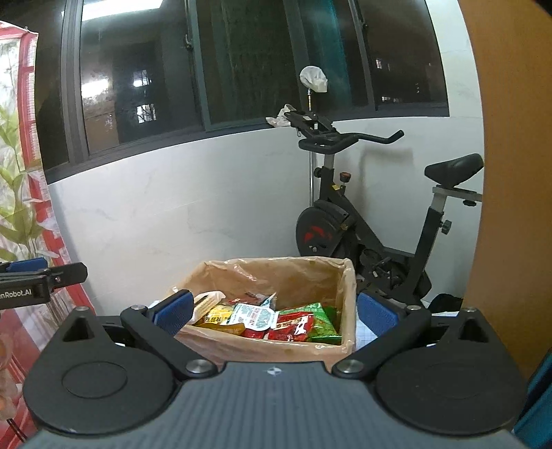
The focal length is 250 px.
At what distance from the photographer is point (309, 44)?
196.5cm

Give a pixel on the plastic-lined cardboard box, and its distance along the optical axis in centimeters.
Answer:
(348,276), 41.3 centimeters

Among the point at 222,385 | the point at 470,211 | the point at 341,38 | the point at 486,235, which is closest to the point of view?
the point at 222,385

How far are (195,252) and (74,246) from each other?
2.303 feet

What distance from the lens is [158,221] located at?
1.286 m

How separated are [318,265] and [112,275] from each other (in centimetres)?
116.6

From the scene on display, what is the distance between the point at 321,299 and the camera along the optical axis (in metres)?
0.471

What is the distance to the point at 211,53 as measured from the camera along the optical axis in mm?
1539

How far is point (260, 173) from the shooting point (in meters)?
1.657

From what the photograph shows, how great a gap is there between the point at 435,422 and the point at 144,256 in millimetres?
1429

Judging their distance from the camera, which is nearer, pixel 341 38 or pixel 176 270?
pixel 176 270

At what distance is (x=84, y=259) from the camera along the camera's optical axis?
40.34 inches

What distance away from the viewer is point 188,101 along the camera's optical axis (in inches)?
59.86

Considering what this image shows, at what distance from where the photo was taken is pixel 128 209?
1.163 metres

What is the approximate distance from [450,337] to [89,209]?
1365 mm

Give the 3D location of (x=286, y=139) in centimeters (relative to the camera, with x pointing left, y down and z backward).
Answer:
(-8.4, -63.9, -175.3)

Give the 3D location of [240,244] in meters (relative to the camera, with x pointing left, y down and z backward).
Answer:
(0.218, 0.097, -1.648)

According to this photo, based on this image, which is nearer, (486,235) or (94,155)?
(486,235)
